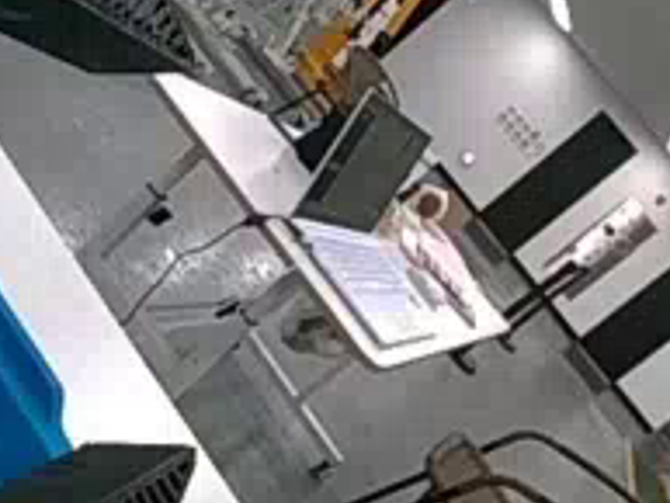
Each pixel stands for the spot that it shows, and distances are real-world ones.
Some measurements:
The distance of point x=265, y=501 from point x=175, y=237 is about 105 cm.
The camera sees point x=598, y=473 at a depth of 198 cm.
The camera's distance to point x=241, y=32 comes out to 548 cm.
